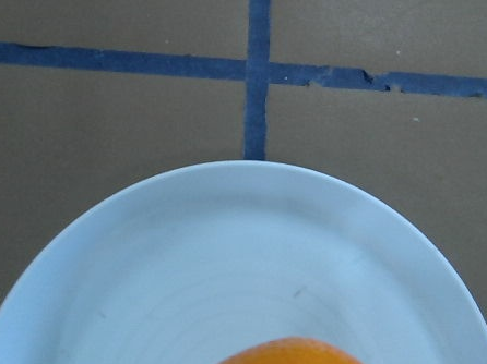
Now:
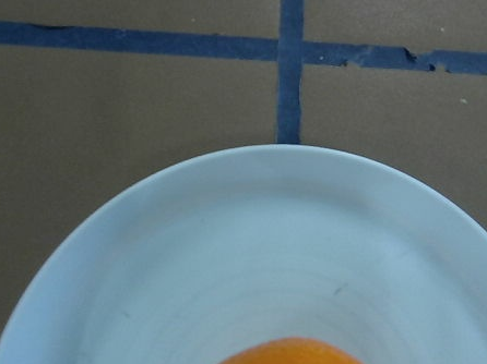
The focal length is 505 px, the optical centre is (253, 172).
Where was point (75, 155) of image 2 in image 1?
[56, 167]
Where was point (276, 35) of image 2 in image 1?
[244, 56]
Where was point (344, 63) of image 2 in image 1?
[307, 83]
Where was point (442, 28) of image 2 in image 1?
[398, 52]
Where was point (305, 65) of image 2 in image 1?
[271, 85]
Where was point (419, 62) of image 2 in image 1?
[376, 83]
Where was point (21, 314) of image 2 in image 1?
[4, 316]
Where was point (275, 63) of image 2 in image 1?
[243, 83]
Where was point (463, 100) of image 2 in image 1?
[415, 119]
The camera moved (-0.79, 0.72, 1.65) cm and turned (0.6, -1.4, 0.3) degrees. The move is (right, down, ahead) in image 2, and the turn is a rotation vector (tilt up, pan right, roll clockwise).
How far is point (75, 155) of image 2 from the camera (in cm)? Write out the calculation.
Same point in image 1: (56, 167)
Lens distortion: small
Without the rotation = (56, 167) rotated by (-0.6, 1.4, -0.3) degrees = (70, 173)
Parallax in y = 173 − 155 = 18 px
Pixels from centre = 173 − 172 = 1 px
Depth = (focal length × move down − pixels from centre × move ahead) / parallax = (505 × 0.72 − 1 × 1.65) / 18 = (363.6 − 1.65) / 18 = 361.95 / 18 = 20.1 cm
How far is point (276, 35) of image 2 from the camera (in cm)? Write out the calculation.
Same point in image 1: (244, 56)
Lens distortion: small
Without the rotation = (244, 56) rotated by (-0.6, 1.4, -0.3) degrees = (256, 62)
Parallax in y = 62 − 35 = 27 px
Pixels from centre = 62 − 172 = -110 px
Depth = (focal length × move down − pixels from centre × move ahead) / parallax = (505 × 0.72 − (-110) × 1.65) / 27 = (363.6 − (-181.5)) / 27 = 545.1 / 27 = 20.2 cm
